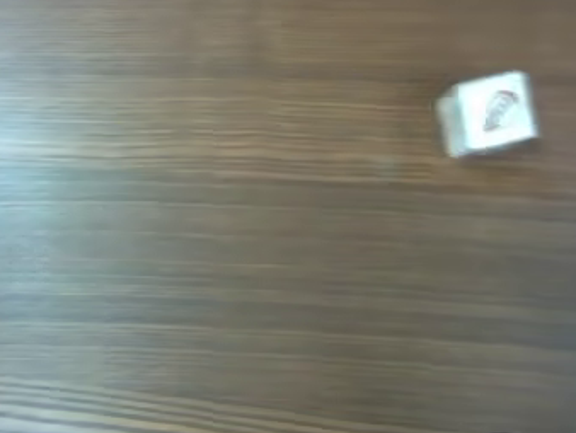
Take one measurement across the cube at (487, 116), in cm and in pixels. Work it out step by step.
Actual span ≈ 3.4 cm
Opposite edges: (479, 78), (495, 150)
Apparent span = √((495 - 479)² + (150 - 78)²) = 74 px
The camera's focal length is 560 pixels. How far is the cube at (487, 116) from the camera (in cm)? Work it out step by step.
Distance from the camera = focal length × actual span / apparent span = 560 × 3.4 / 74 = 25.7 cm
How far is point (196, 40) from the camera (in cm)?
29.6
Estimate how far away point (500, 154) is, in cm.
28.1
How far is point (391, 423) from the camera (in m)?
0.29
